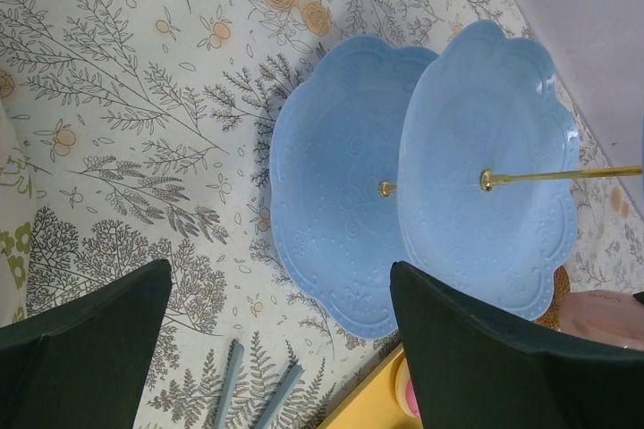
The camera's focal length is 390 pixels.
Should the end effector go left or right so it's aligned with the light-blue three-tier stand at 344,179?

Right

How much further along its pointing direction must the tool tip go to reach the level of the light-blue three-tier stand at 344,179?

15.6 centimeters

